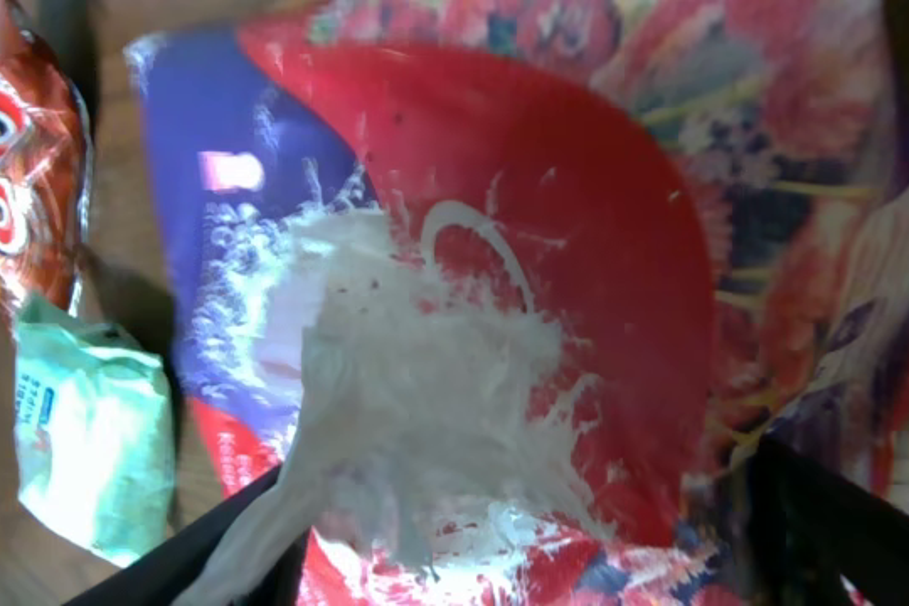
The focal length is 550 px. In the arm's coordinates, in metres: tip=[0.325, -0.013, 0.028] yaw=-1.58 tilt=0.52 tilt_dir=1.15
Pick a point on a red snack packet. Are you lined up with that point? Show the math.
Red snack packet: pixel (36, 159)
Going straight down, the gripper lands at: (593, 412)
Error right in the picture ≈ -0.209 m
Error up in the picture ≈ 0.060 m
Picture right, in the arm's axes = (cos(yaw), sin(yaw)) = (cos(-1.58), sin(-1.58)) = (-0.009, -1.000)
Picture up, in the arm's axes = (-sin(yaw), cos(yaw)) = (1.000, -0.009)
Move = error right · picture right + error up · picture up = -0.209 · (-0.009, -1.000) + 0.060 · (1.000, -0.009) = (0.062, 0.208) m
New position = tip + move = (0.325, -0.013) + (0.062, 0.208) = (0.387, 0.195) m
Distance to move = √(0.062² + 0.208²) = 0.217 m
Lined up (within 0.02 m)? 0.217 ≥ 0.02, so no
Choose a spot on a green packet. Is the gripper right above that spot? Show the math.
Green packet: pixel (91, 386)
Going straight down, the gripper lands at: (593, 412)
Error right in the picture ≈ -0.180 m
Error up in the picture ≈ -0.020 m (measured in the arm's xy plane; from this camera angle, the point appears above the landing spot)
Picture right, in the arm's axes = (cos(yaw), sin(yaw)) = (cos(-1.58), sin(-1.58)) = (-0.009, -1.000)
Picture up, in the arm's axes = (-sin(yaw), cos(yaw)) = (1.000, -0.009)
Move = error right · picture right + error up · picture up = -0.180 · (-0.009, -1.000) + (-0.020) · (1.000, -0.009) = (-0.018, 0.180) m
New position = tip + move = (0.325, -0.013) + (-0.018, 0.180) = (0.307, 0.167) m
Distance to move = √((-0.018)² + 0.180²) = 0.181 m
Lined up (within 0.02 m)? 0.181 ≥ 0.02, so no
